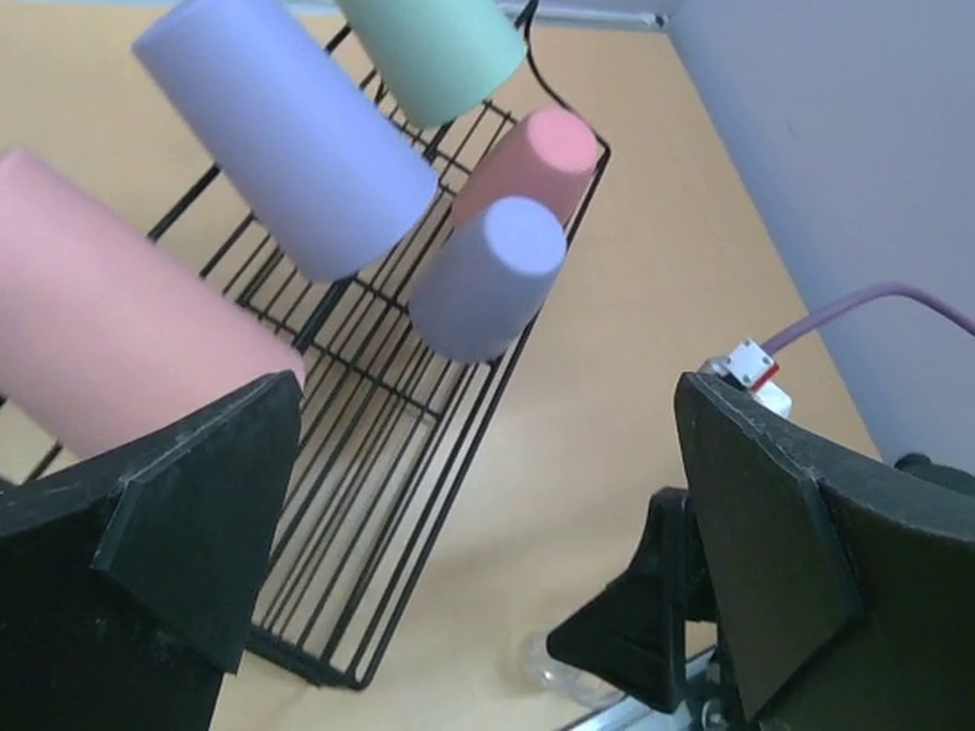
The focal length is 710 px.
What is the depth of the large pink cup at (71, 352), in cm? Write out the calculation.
Actual size ≈ 7.1 cm
Endpoints: (27, 412), (153, 246)
Size in the image = √((153 - 27)² + (412 - 246)²) = 208 px
Distance from the camera = focal length · actual size / size in the image = 710 · 7.1 / 208 = 24.2 cm
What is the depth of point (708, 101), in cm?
95.4
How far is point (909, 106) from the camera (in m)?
0.741
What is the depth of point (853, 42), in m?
0.783
